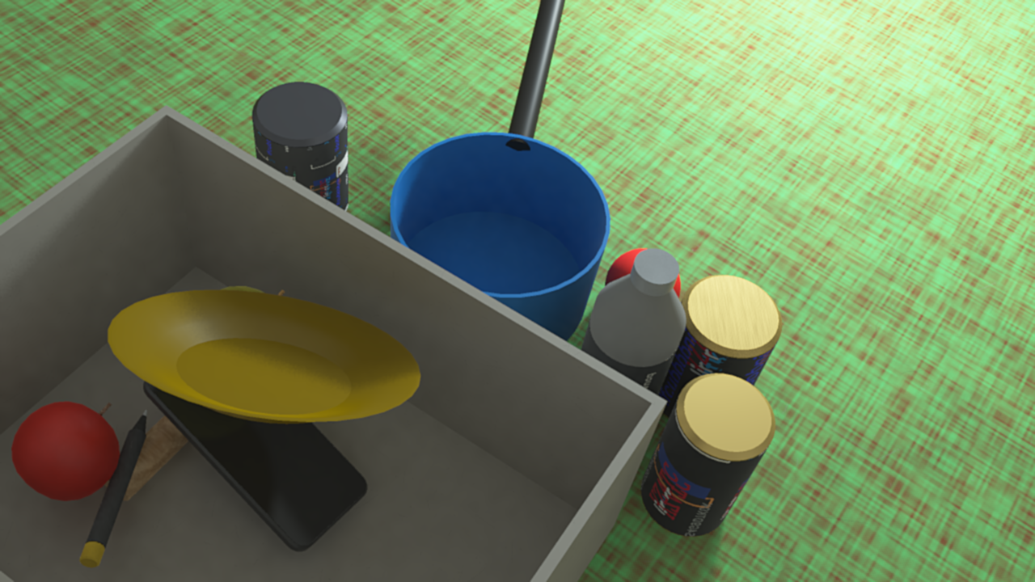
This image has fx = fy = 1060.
[request] What's the z-distance of pixel (640, 487) from the camera?
[reply] 78.9 cm
[request] Pixel (192, 554): less than 100 cm from camera? (yes/no)
[reply] yes
[request] Range to the phone @ (272, 467)?
[reply] 72.3 cm
[request] Checking: how far is the can @ (723, 334) from my camera right now?
[reply] 74.7 cm
[request] Is pixel (68, 285) or is pixel (727, 178) the farther one from the camera?
[reply] pixel (727, 178)
[request] Please report the distance between the lens and pixel (160, 271).
[reply] 82.2 cm
[request] What's the camera depth reading for pixel (258, 237)?
[reply] 77.2 cm
